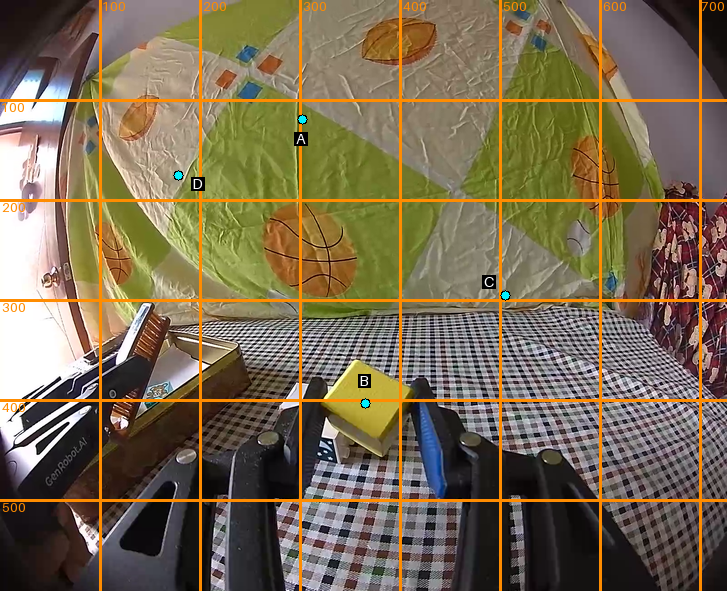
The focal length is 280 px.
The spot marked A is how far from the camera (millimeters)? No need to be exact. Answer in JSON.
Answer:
{"answer_mm": 358}
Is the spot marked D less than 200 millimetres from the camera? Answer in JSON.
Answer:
{"answer": false}
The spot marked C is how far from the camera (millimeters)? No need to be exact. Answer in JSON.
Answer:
{"answer_mm": 435}
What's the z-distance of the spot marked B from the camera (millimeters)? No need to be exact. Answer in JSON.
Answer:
{"answer_mm": 98}
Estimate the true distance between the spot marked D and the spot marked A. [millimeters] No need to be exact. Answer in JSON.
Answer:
{"answer_mm": 256}
